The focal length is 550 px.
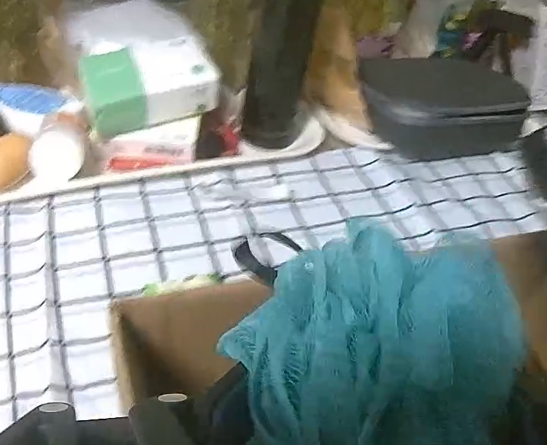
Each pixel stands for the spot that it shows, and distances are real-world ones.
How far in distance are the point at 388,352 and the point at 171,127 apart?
0.48 m

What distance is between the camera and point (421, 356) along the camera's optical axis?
0.10m

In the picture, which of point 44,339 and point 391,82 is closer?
point 44,339

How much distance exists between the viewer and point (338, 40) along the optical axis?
0.57 metres

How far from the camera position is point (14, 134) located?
0.50 meters

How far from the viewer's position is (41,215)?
485 millimetres

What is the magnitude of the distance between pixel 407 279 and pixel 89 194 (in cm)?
45.4

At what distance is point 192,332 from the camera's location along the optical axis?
23.7 cm

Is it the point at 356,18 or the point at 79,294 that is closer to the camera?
the point at 79,294

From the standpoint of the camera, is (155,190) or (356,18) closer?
(155,190)

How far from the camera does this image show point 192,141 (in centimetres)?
54.7

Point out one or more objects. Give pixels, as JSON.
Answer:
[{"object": "teal mesh bath pouf", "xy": [380, 337]}]

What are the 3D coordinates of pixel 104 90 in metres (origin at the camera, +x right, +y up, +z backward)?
(-0.168, 0.127, -0.504)

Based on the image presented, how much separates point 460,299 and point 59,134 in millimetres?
454

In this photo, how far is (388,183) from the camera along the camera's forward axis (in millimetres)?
578

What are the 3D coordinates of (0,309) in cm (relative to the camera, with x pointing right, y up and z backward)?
(-22.7, -6.7, -40.2)

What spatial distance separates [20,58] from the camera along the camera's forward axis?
1.884ft

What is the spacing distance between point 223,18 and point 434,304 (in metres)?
0.59
